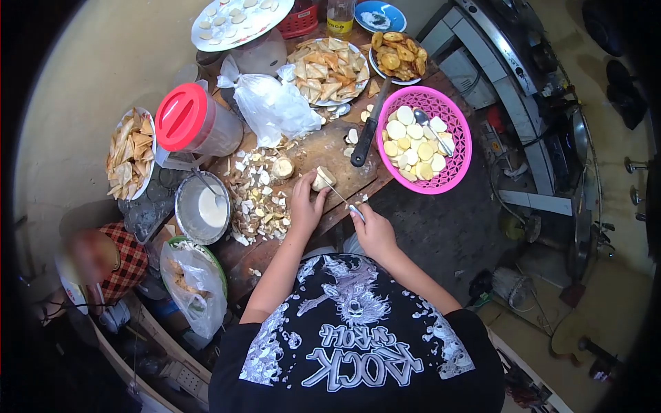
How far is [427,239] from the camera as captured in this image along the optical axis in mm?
1391

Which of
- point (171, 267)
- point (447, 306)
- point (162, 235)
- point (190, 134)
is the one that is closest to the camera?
point (190, 134)

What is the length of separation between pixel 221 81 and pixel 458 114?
1.826 ft

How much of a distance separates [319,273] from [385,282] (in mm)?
111

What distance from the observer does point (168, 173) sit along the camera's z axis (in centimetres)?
40.1

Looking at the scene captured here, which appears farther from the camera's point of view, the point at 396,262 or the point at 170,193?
the point at 170,193

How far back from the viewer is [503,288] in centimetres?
136.8

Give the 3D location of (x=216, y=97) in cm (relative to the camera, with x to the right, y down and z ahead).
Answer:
(-35.3, -31.5, 47.3)

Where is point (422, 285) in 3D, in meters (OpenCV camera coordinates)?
(0.158, 0.148, 0.363)

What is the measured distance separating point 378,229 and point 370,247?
0.127ft

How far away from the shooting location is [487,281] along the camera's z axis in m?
1.534

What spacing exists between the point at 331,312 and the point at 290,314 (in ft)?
0.174

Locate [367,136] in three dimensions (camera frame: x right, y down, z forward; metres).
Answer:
(0.055, -0.139, 0.396)

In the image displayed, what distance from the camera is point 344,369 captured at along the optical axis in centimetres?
18.2

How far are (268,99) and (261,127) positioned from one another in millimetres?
68

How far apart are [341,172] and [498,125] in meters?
1.425

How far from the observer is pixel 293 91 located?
410mm

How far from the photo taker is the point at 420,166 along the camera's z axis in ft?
1.710

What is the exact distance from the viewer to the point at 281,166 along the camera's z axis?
0.456 m

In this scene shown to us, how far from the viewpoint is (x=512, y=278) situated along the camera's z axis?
4.395 ft

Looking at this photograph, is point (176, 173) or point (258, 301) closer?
point (258, 301)

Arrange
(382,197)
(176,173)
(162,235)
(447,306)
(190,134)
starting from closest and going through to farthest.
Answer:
(190,134) < (447,306) < (176,173) < (162,235) < (382,197)

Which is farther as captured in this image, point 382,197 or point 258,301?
point 382,197
